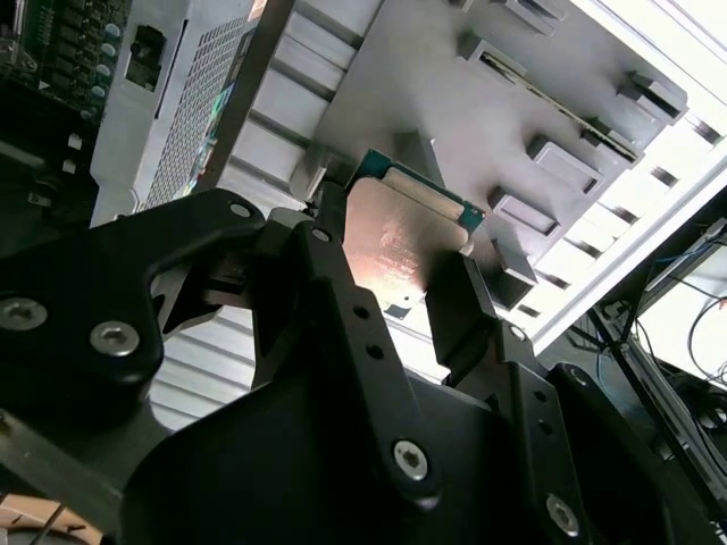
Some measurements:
Q1. what is distance of the spot at [690, 441] to the camera
(in centimetres) Format: JSON
A1. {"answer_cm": 108.2}

Q2. Who's farther from the camera here, the spot at [560, 124] or the spot at [713, 340]? Format: JSON
A2. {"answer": "spot at [713, 340]"}

Q3. Measure how far the spot at [690, 441] and the spot at [417, 365] are from each other. (in centimetres) Format: JSON
A3. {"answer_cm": 100.9}

